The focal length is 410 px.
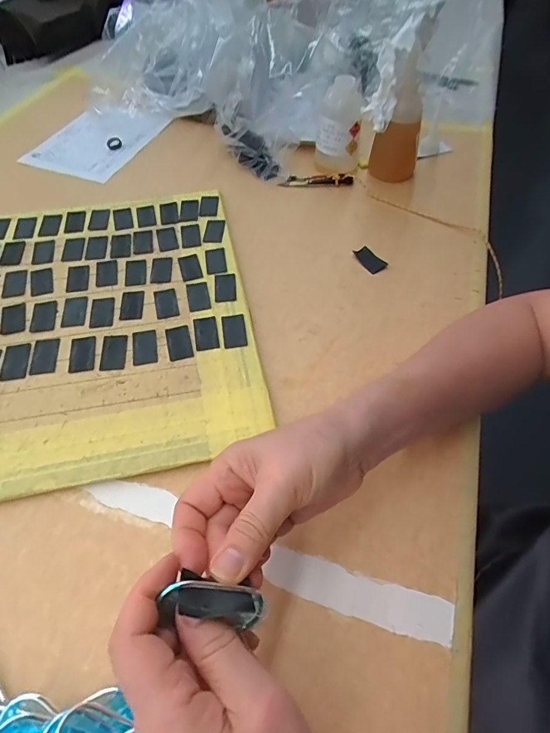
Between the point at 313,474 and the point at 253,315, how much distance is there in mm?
236

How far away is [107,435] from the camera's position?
0.355m

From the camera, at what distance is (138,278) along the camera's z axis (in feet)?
1.552

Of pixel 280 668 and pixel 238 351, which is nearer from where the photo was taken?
pixel 280 668

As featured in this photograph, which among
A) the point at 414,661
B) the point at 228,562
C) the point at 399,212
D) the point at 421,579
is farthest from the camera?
the point at 399,212

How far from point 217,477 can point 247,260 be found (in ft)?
0.994

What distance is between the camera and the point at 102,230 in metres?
0.519

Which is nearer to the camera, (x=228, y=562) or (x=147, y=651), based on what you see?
(x=147, y=651)

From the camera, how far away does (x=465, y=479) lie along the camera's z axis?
1.101 feet

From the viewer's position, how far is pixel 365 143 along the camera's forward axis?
23.91 inches

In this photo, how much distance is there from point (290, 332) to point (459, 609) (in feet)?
0.897

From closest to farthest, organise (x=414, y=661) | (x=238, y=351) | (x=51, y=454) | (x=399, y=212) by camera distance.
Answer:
(x=414, y=661) → (x=51, y=454) → (x=238, y=351) → (x=399, y=212)

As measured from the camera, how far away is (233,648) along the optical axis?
0.199m

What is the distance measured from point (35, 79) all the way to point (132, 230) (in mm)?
557

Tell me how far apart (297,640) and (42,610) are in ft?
0.583

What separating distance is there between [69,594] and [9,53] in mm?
1007

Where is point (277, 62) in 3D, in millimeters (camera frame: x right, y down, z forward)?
(4, -415, 566)

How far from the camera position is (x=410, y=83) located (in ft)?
1.739

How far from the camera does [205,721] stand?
0.569 feet

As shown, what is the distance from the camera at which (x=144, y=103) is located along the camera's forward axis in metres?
0.660

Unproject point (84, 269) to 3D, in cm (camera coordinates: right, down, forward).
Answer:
(-22.0, -11.1, 47.7)

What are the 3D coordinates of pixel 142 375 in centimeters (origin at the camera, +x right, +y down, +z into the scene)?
(-12.5, 0.8, 39.3)

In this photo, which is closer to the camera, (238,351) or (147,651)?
(147,651)
